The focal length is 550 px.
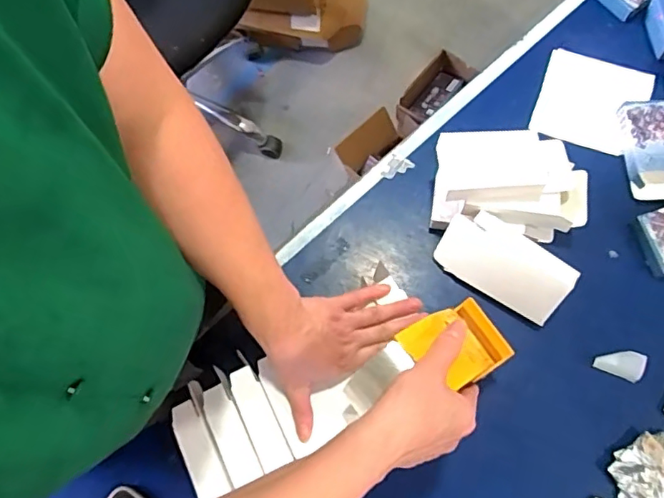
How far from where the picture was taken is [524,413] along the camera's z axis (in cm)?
61.4

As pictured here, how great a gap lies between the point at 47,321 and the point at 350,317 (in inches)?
13.49

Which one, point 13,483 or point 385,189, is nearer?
point 13,483

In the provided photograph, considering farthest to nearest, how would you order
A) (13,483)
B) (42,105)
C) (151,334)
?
(151,334) → (13,483) → (42,105)

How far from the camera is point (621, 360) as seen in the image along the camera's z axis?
0.62m

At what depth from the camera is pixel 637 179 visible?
0.67m

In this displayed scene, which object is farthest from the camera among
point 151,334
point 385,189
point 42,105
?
point 385,189

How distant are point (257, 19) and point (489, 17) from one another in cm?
72.4

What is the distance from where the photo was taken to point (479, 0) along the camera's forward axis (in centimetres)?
173.7

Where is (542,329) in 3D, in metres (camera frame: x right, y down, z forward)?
(0.250, 0.096, 0.635)

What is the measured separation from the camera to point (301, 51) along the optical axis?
1.71 metres

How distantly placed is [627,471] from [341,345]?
1.151 feet

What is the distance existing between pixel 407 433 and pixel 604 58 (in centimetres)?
62.8

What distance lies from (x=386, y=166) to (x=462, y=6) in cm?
128.0

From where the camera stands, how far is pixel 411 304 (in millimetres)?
568

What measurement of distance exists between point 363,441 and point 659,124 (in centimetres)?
58.6

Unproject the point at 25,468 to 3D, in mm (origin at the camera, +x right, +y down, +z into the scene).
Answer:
(-139, 100, 257)

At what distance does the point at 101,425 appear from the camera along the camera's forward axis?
0.30m

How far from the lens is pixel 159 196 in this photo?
37.2 cm

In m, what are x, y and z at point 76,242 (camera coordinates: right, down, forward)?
(-0.111, -0.003, 0.246)

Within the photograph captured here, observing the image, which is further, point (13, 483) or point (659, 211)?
point (659, 211)

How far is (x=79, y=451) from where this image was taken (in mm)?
289

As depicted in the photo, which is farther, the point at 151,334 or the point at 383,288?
the point at 383,288
